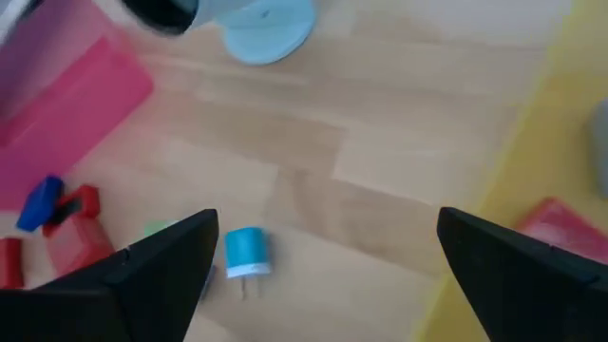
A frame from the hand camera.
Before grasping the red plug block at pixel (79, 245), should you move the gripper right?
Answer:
no
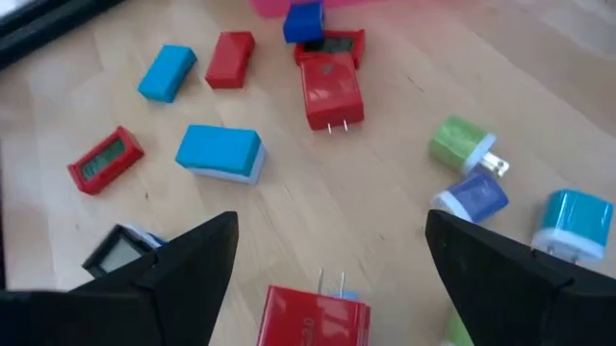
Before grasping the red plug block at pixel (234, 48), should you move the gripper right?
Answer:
no
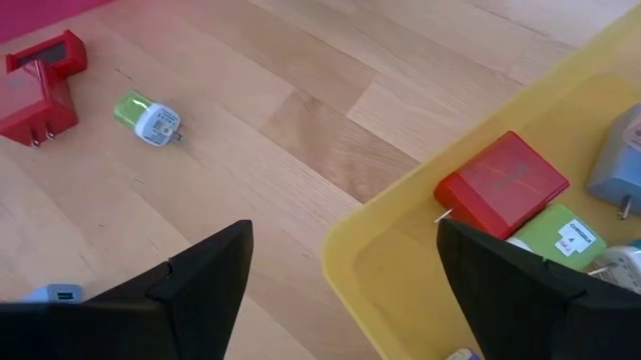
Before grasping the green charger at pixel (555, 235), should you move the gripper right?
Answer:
yes
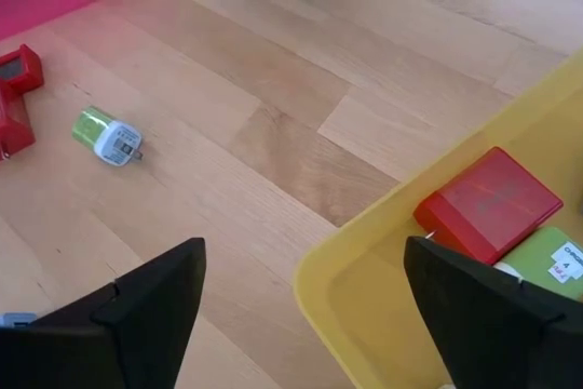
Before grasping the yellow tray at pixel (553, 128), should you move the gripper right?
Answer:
yes
